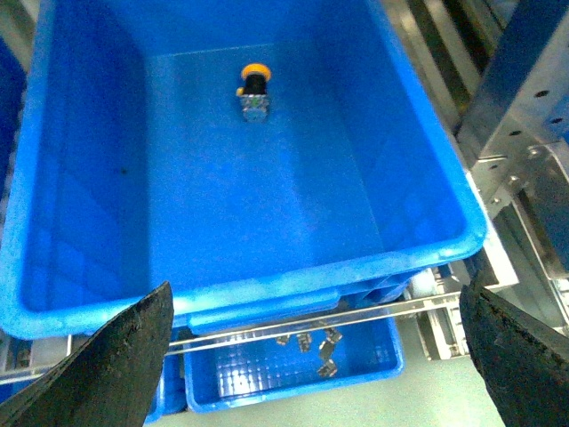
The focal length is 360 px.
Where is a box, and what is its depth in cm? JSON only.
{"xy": [268, 292], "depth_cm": 23.0}
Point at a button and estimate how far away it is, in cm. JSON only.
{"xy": [253, 89], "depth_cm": 48.2}
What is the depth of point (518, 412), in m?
0.08
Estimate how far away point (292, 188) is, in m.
0.45
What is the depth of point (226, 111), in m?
0.51
